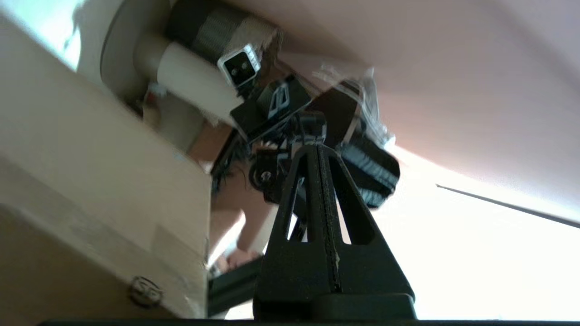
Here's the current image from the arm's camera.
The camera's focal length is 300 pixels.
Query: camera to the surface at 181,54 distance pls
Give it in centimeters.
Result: About 94.8 centimeters
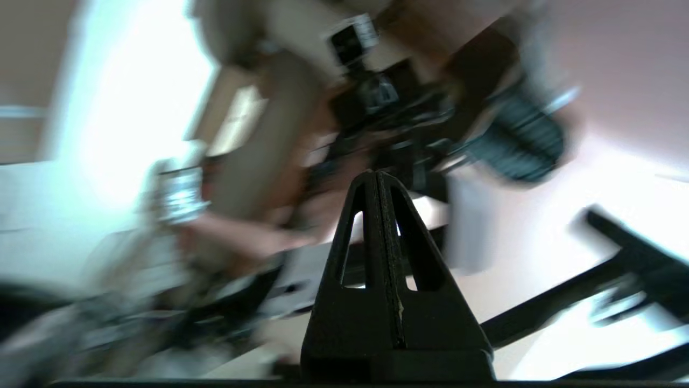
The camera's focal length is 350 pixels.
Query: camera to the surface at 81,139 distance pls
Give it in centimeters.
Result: About 69.3 centimeters
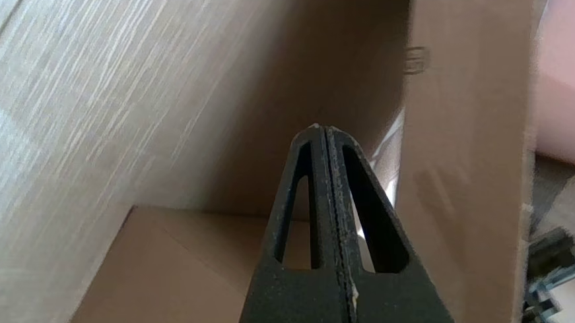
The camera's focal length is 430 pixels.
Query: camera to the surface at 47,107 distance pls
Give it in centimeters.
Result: About 14.7 centimeters
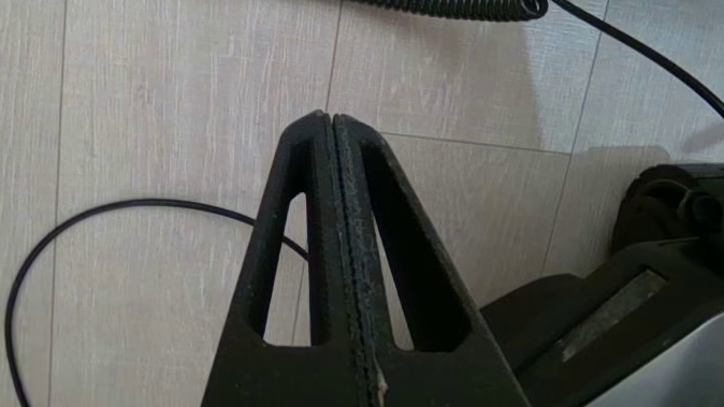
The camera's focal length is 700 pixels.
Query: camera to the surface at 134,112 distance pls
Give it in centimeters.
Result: About 52.8 centimeters
